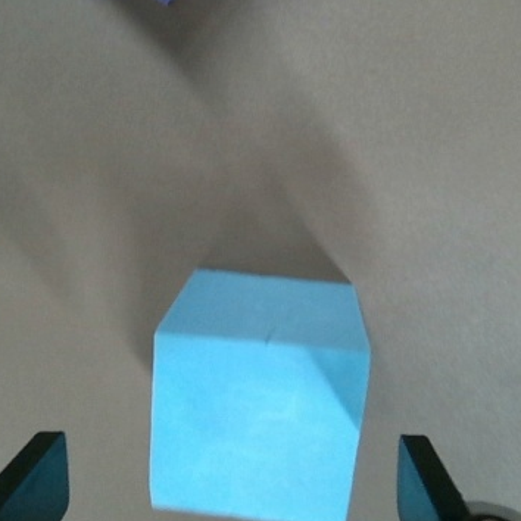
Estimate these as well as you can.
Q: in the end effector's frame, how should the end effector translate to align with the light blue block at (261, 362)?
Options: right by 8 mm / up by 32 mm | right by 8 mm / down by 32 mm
right by 8 mm / up by 32 mm
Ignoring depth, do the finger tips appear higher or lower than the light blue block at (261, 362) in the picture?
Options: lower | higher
lower
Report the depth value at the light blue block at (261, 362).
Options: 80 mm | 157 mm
157 mm
